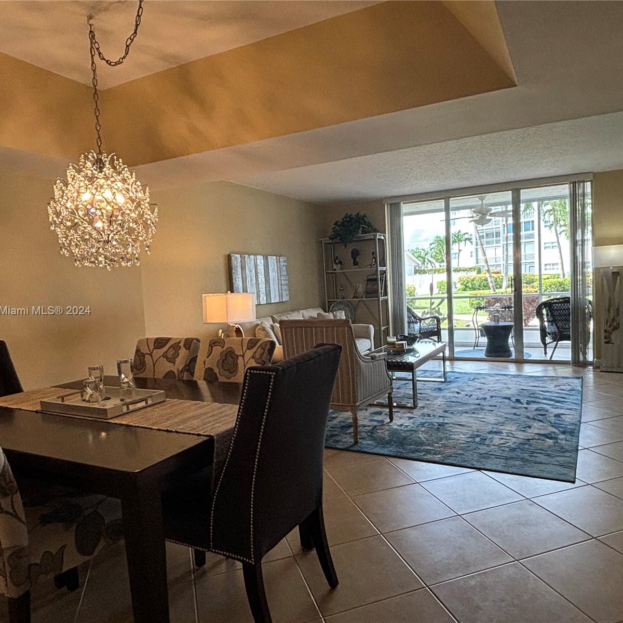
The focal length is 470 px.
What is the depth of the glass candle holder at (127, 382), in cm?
231.8
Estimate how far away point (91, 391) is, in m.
2.201
